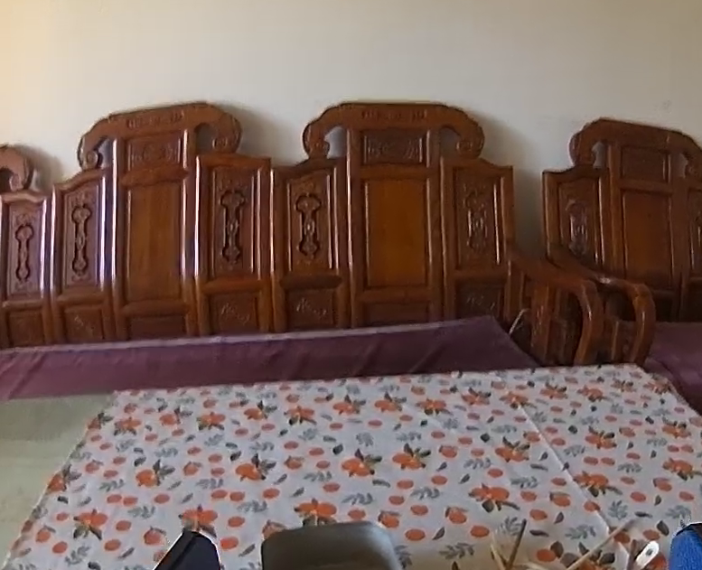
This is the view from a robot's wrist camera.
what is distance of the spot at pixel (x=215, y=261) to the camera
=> About 1.59 meters.
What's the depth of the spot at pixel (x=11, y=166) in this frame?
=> 1.56 meters from the camera.
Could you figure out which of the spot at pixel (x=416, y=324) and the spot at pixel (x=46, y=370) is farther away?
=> Farther: the spot at pixel (x=416, y=324)
